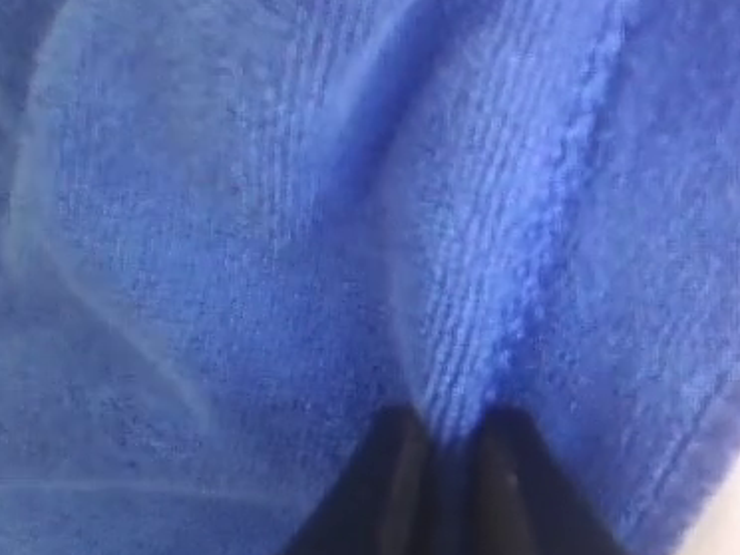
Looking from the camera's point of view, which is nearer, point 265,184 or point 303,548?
point 303,548

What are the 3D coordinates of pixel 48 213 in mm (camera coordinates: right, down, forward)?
(-43, -9, 136)

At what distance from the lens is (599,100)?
10.7 centimetres

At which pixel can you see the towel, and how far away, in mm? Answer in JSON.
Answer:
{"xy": [217, 191], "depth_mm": 123}

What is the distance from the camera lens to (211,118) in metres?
0.120

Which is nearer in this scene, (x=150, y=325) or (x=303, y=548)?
(x=303, y=548)

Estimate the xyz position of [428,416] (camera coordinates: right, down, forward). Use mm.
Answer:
(7, 17, 119)

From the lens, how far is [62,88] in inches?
5.11

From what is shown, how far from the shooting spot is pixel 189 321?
131mm

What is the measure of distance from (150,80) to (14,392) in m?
0.056

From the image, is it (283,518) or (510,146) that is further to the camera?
(283,518)

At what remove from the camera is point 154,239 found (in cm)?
12.9

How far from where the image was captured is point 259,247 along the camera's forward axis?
0.125 m

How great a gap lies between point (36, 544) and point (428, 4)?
0.104 m

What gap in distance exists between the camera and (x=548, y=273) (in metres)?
0.113

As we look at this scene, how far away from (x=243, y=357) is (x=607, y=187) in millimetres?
53

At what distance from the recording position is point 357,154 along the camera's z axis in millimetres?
118

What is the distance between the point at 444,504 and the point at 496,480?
0.070 feet
